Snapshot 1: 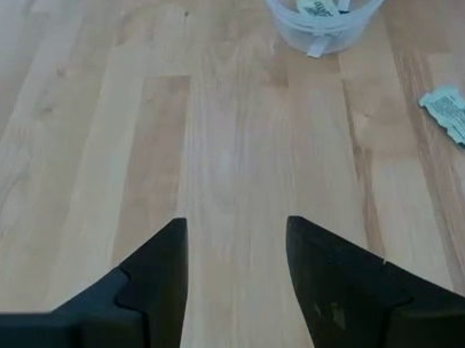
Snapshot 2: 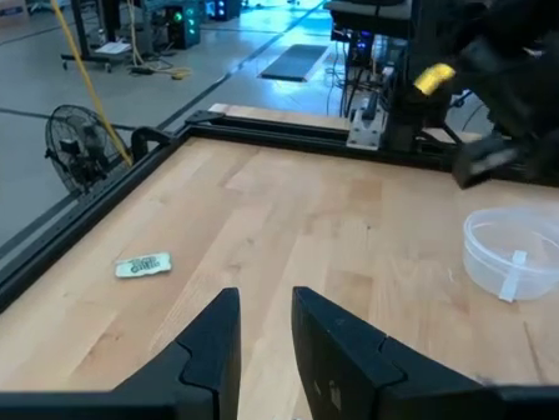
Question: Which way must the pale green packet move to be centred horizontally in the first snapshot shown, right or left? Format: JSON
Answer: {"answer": "left"}

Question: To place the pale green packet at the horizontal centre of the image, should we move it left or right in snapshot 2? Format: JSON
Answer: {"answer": "right"}

